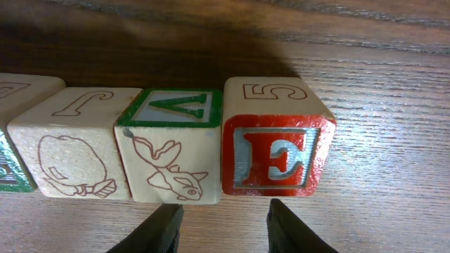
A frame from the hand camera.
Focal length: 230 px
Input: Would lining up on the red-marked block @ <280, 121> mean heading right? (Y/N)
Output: Y
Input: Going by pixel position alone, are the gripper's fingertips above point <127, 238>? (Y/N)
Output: Y
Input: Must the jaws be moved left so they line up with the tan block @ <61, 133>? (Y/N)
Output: Y
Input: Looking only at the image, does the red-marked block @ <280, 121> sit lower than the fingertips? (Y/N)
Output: N
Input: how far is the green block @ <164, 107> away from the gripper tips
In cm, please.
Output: 5.0
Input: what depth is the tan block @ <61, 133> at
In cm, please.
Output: 6.3
